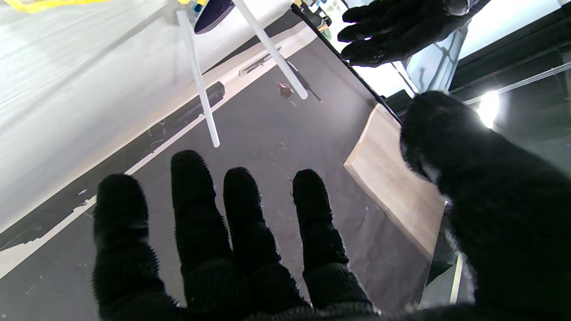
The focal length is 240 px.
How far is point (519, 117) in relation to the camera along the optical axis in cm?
329.2

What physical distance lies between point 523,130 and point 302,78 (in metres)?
3.820

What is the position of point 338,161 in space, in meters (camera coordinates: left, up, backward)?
(-0.210, 0.002, -0.907)

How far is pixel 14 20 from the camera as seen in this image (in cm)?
17.2

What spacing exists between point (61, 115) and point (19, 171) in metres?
0.106

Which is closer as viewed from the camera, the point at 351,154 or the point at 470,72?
the point at 351,154

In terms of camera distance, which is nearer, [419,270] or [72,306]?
[72,306]

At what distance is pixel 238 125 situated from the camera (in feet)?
2.411

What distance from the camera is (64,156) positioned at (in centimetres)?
39.5

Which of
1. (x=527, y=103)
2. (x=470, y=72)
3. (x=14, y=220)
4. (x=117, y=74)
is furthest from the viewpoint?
(x=470, y=72)

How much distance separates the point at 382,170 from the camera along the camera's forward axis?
1.024 m

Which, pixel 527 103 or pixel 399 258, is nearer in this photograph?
pixel 399 258

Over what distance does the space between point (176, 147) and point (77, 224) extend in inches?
10.19

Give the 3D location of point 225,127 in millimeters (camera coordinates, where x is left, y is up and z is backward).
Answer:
(164, 100, -710)

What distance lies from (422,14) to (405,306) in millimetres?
949

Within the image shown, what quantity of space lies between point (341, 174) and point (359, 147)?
0.179m

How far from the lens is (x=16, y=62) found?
19.8 cm

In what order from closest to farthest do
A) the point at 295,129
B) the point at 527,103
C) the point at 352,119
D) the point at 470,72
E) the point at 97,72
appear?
1. the point at 97,72
2. the point at 295,129
3. the point at 352,119
4. the point at 527,103
5. the point at 470,72

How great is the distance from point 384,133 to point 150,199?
0.983 metres

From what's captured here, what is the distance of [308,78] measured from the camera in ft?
3.170

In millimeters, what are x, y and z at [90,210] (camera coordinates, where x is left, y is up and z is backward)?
(406, -103, -514)

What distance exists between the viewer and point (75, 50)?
0.240m

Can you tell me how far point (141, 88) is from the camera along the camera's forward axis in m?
0.435
